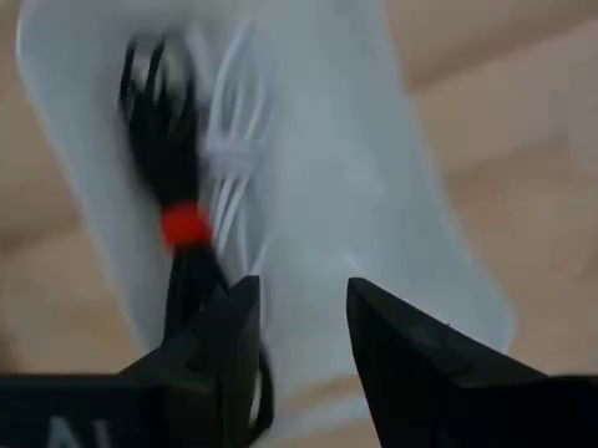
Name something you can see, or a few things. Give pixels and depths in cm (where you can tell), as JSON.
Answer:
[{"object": "white-grey cable", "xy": [232, 162]}, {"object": "tray", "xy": [370, 148], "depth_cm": 22.0}, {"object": "red band", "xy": [176, 224]}]

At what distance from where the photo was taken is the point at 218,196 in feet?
0.70

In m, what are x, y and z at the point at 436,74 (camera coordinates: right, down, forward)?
(0.071, -0.078, 0.215)

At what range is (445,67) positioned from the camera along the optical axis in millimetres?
214

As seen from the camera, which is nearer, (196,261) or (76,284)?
(196,261)

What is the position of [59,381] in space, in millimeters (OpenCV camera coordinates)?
(-21, 14, 33)

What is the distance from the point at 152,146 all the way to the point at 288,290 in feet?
0.35

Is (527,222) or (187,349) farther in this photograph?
(527,222)

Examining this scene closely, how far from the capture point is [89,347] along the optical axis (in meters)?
0.25

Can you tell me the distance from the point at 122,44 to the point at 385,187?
164 mm

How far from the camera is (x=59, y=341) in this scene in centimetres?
25.6

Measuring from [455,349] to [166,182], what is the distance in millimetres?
169

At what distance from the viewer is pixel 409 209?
222 millimetres

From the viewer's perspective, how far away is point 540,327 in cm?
22.6

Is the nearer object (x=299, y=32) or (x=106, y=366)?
(x=299, y=32)

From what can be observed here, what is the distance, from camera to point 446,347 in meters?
0.07

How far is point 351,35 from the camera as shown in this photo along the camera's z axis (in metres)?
0.21

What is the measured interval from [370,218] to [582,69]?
127 millimetres
